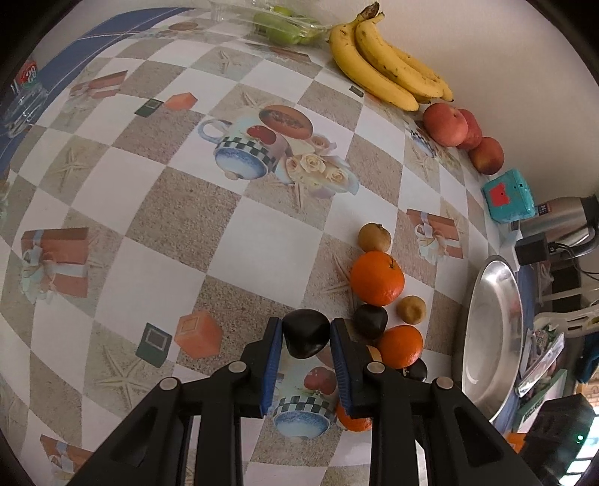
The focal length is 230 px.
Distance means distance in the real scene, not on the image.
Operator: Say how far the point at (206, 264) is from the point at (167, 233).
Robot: ~35 millimetres.
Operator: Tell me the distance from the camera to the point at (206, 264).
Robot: ~140 millimetres.
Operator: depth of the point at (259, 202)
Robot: ~161 millimetres.
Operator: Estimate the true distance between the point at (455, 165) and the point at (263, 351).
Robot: ~374 millimetres.
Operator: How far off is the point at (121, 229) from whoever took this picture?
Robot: ~121 millimetres.
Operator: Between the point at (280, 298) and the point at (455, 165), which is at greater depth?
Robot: The point at (455, 165).
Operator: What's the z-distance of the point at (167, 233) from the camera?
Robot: ~134 millimetres.
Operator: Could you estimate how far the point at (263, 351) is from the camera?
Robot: ~87 millimetres.
